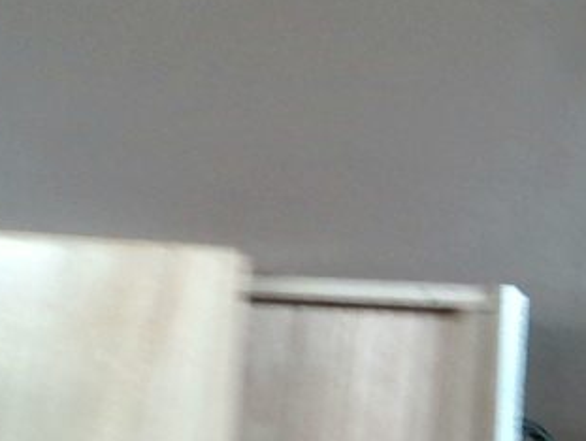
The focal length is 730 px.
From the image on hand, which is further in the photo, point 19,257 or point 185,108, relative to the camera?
point 185,108

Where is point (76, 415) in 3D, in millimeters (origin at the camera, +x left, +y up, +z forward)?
(103, -93, 340)

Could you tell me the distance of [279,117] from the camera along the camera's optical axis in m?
0.575

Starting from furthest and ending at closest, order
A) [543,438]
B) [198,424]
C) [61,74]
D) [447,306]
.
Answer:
[61,74], [543,438], [447,306], [198,424]

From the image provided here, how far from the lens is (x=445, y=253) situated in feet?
1.842

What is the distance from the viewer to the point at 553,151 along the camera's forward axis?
0.572 metres

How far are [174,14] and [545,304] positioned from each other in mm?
364

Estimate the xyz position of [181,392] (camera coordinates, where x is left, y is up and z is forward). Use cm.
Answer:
(5.3, -8.2, 34.2)

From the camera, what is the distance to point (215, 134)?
1.880 ft

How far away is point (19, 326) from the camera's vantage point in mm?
346

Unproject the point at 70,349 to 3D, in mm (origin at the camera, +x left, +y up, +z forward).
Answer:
(105, -62, 344)

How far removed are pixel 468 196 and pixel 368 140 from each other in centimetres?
8.9

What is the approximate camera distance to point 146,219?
0.564 meters

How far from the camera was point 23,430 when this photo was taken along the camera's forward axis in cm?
34.0

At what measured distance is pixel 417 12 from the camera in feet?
1.925

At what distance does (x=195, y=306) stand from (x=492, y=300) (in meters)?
0.167

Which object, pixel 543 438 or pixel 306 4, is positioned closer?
pixel 543 438

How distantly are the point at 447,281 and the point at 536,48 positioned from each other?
0.196 metres

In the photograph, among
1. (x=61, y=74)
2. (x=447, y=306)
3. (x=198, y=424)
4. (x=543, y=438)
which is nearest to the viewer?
(x=198, y=424)

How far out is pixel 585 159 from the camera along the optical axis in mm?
571

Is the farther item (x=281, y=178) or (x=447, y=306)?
(x=281, y=178)

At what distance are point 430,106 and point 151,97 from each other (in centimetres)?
21.5

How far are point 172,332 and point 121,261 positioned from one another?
0.137ft
